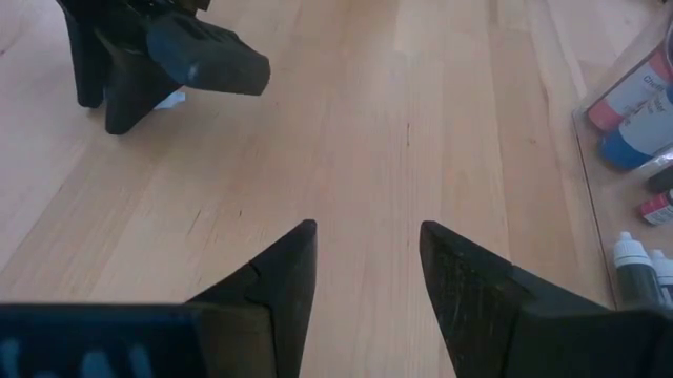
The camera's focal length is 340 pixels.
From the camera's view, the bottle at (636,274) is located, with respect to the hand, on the right.
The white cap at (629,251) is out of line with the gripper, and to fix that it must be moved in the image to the left.
